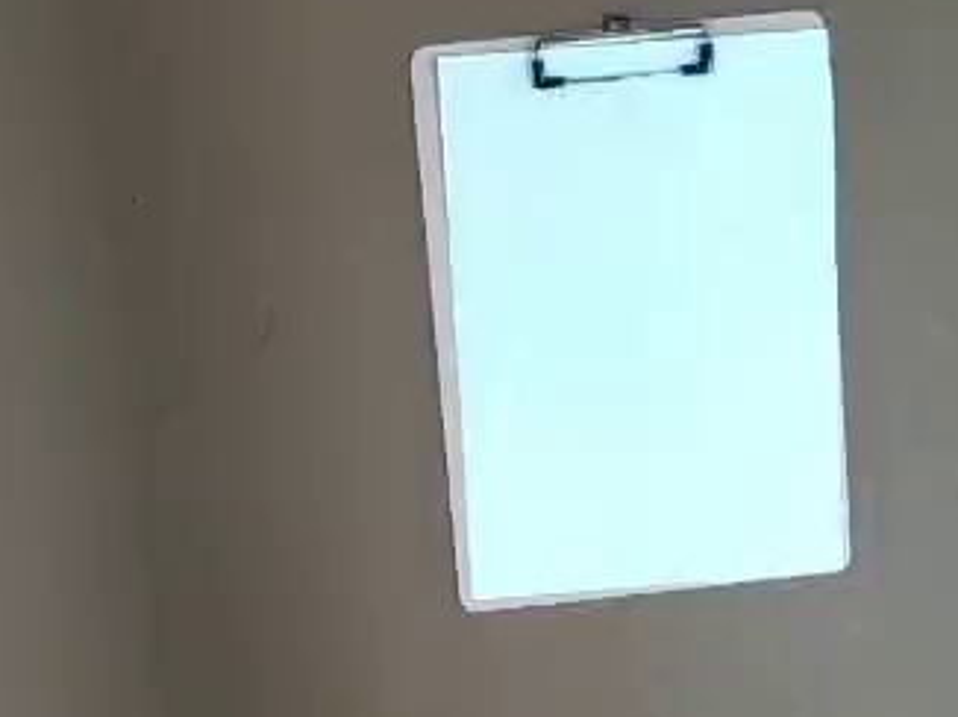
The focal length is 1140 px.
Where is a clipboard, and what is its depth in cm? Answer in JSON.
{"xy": [624, 180], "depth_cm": 60.3}
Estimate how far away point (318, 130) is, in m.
0.602
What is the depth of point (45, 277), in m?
0.607
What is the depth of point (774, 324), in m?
0.613
